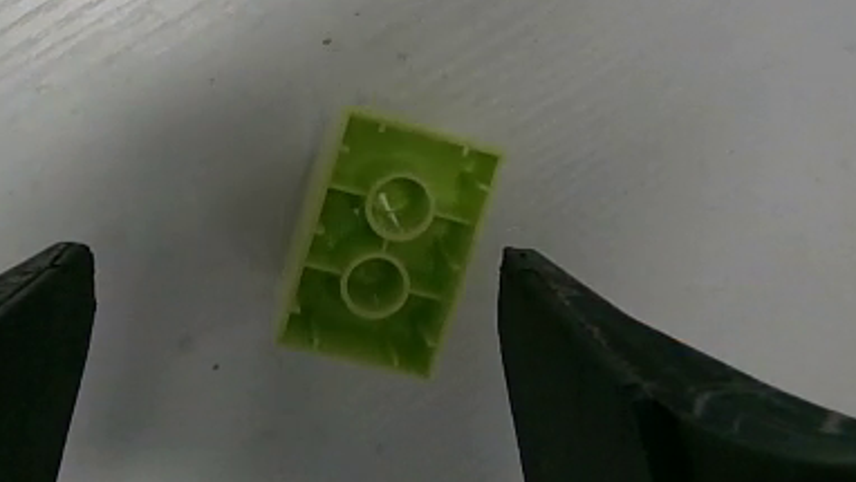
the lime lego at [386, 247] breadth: 0.032 meters.
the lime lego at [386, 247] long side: 0.046 meters.
